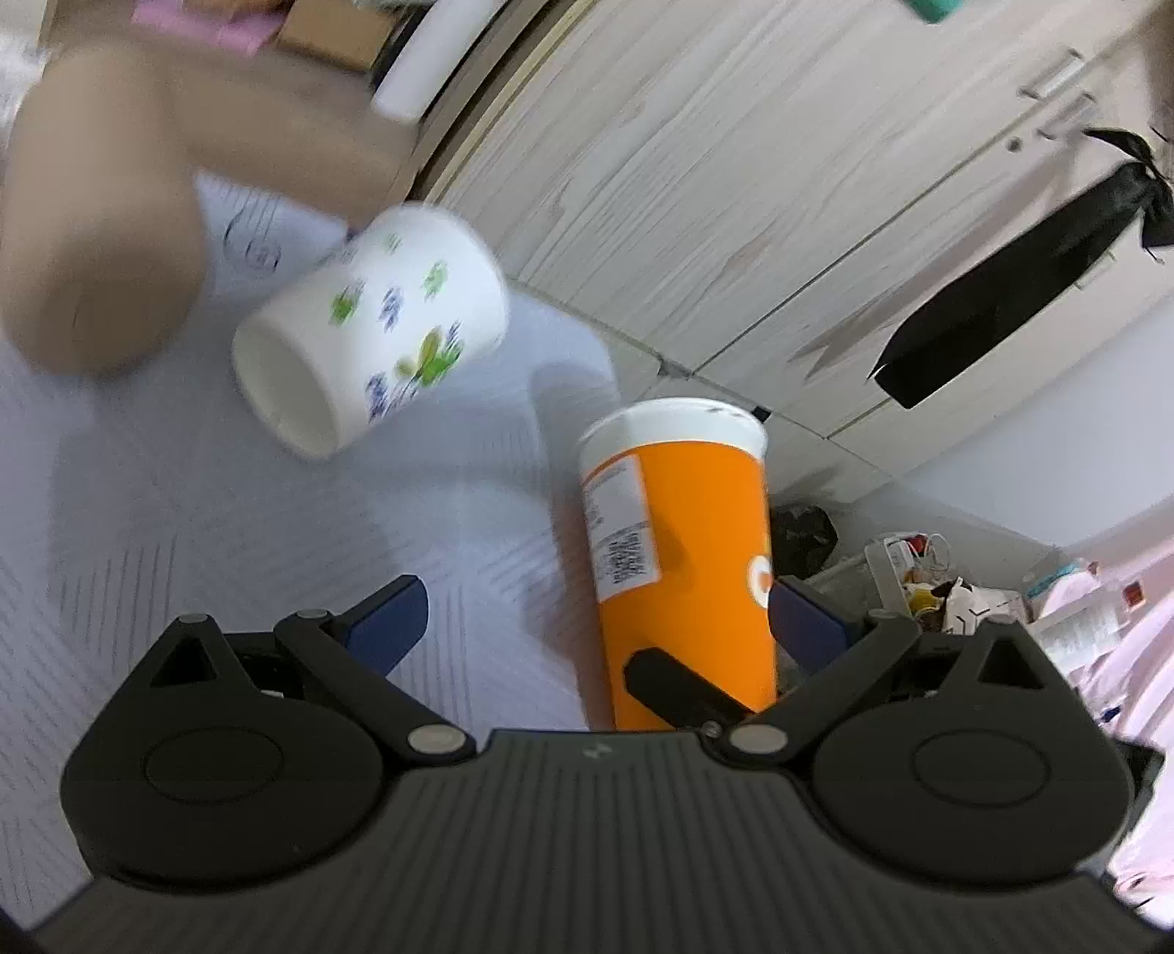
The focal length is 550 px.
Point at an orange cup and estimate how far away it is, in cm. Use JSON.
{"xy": [683, 558], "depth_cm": 18.1}
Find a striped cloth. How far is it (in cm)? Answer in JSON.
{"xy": [184, 529], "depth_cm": 12.6}
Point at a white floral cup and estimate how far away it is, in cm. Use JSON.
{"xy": [375, 360], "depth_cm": 14.6}
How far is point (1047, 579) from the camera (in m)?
0.66
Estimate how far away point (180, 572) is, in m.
0.12
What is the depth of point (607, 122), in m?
0.38
